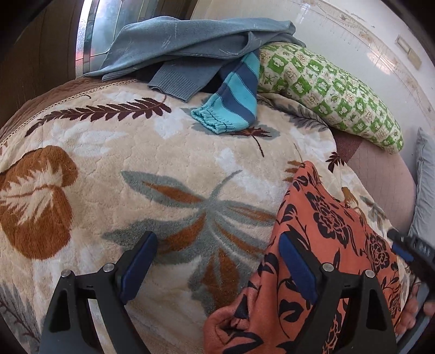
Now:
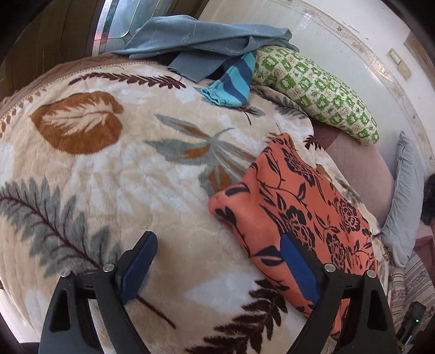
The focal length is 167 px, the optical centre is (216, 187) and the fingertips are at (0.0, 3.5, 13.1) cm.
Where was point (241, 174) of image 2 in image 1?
[253, 253]
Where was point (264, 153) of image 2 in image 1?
[287, 221]
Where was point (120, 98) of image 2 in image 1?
[76, 151]
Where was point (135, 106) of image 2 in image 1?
[95, 162]
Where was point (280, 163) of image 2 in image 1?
[309, 228]
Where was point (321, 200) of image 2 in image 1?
[353, 255]
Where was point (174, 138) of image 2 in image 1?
[147, 217]
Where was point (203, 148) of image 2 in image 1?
[194, 226]
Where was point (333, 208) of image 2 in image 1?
[364, 256]
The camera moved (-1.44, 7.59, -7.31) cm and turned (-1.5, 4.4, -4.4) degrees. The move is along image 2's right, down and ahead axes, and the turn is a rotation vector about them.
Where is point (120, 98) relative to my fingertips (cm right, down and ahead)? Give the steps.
Same point in image 1: (76, 151)
Lens distortion: too large to triangulate
Depth by eye: about 18.7 cm
Right of the camera: about -14.0 cm
Down from the camera: about -12.9 cm
From the fingertips = (right, down, depth) - fingertips = (-14.0, -12.9, 18.7) - (0.0, 3.5, 13.1) = (-14.0, -16.4, 5.6) cm
Between the fingers? no
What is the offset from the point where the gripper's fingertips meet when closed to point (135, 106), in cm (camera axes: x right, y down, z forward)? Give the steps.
Same point in image 1: (95, 162)
Lens distortion: too large to triangulate
Depth by eye: about 19.3 cm
Right of the camera: about -11.3 cm
Down from the camera: about -11.2 cm
From the fingertips = (right, down, depth) - fingertips = (-11.3, -11.2, 19.3) - (0.0, 3.5, 13.1) = (-11.3, -14.7, 6.2) cm
Between the fingers? no
